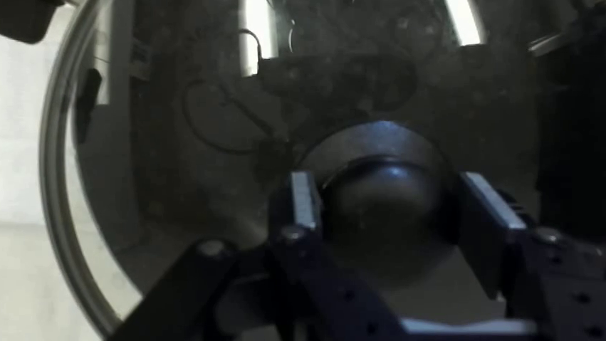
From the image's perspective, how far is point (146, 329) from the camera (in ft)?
0.309

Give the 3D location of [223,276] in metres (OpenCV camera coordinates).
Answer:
(-0.017, 0.022, 0.110)

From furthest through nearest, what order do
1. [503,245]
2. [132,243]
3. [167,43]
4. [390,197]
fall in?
1. [132,243]
2. [167,43]
3. [390,197]
4. [503,245]

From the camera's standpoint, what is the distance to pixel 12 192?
0.373 meters

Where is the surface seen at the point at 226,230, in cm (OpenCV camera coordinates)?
(-3.2, 2.5, 22.0)

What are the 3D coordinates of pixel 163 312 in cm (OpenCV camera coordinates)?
(-2.6, 2.7, 9.8)

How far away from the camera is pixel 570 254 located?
122 mm

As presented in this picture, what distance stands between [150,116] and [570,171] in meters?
0.171

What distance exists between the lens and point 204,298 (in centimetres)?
10.2

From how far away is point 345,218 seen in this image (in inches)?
6.36

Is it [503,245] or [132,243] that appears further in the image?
[132,243]

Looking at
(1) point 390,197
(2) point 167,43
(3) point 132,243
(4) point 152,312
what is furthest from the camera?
(3) point 132,243

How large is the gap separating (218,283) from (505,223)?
77 mm

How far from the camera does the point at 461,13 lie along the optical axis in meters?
0.196

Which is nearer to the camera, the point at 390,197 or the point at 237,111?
the point at 390,197

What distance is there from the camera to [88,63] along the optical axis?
0.200 metres

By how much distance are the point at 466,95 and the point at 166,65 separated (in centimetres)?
11.7

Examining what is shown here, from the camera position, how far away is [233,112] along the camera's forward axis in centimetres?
20.6

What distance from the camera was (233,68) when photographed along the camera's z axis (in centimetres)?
20.1

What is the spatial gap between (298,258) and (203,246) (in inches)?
0.85

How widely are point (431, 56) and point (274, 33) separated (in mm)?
61

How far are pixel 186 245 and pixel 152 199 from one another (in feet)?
0.080

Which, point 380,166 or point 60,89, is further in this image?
point 60,89
